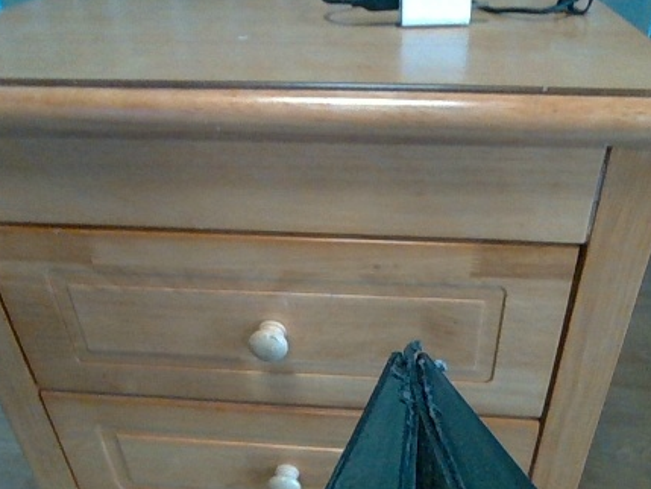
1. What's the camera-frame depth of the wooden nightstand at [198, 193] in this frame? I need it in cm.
Roughly 34.5 cm.
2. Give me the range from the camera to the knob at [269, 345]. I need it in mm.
It's about 384 mm away.
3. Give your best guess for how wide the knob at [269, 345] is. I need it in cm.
I'd put it at 2.4 cm.
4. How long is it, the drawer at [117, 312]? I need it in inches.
I'd say 14.6 in.
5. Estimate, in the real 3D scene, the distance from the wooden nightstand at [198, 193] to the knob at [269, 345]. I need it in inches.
4.2 in or so.
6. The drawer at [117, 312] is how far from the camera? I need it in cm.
40.6 cm, roughly.
